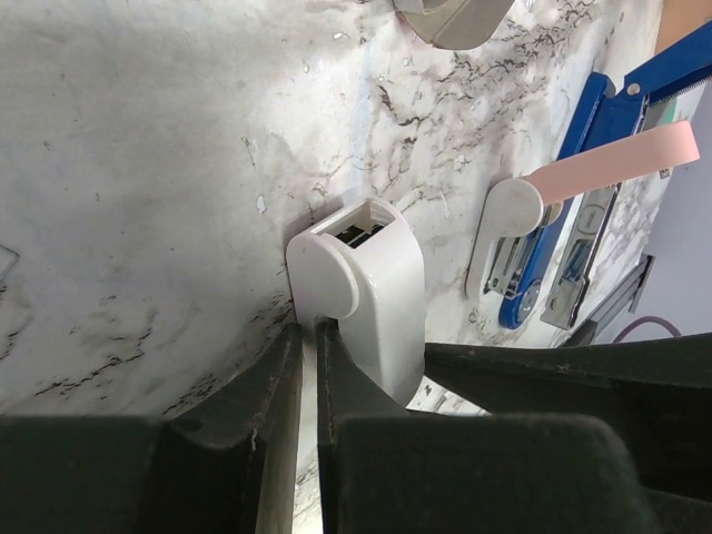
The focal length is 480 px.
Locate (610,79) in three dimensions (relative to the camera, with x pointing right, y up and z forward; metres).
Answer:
(0.138, 0.102, 0.268)

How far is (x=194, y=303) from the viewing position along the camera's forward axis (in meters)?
0.117

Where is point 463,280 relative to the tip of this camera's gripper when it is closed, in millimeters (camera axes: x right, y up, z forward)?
(67, 14, 89)

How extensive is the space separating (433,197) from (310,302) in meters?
0.076

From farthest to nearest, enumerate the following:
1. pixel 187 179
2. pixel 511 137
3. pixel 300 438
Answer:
1. pixel 511 137
2. pixel 300 438
3. pixel 187 179

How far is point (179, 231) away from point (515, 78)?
15.9cm

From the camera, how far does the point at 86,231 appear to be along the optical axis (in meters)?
0.091

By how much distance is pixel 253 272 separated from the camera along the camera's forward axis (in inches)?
5.06

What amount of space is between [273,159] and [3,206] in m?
0.060

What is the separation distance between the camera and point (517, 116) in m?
0.219

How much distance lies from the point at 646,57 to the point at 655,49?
0.016 m

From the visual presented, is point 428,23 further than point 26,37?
Yes

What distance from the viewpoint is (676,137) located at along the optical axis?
0.177m

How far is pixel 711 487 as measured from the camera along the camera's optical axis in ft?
0.405

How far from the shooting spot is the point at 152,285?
10.7cm

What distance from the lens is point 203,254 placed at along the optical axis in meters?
0.114

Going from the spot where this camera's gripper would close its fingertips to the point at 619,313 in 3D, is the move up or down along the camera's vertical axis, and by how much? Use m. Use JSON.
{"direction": "down", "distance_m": 0.041}

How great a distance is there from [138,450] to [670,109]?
0.419 meters

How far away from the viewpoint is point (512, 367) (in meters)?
0.136

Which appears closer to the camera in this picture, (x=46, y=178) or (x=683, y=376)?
(x=46, y=178)

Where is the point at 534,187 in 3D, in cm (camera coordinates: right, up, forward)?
(7.5, 3.4, 20.8)

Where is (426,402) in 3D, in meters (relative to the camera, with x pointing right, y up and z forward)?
(0.038, -0.073, 0.261)

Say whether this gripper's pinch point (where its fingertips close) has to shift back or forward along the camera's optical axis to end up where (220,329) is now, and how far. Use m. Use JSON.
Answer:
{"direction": "back", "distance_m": 0.021}

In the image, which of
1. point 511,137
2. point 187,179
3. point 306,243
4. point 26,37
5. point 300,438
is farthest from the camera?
point 511,137

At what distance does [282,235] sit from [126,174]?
0.156 feet

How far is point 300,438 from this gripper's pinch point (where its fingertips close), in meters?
0.048

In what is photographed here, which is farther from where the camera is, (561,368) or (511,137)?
(511,137)
